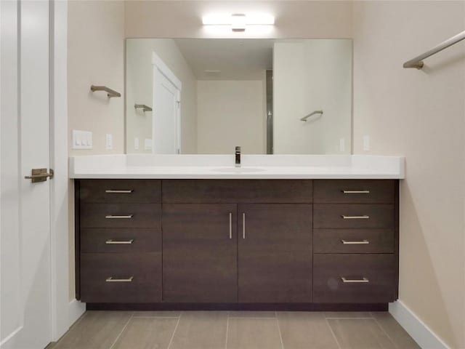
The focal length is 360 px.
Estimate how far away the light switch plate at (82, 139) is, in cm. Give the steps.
Opposite edges: (71, 139), (92, 139)
Real size ≈ 11.5 cm
Apparent size = 92 - 71 = 21 px
Distance = focal length · real size / apparent size = 360 · 11.5 / 21 = 197.1 cm
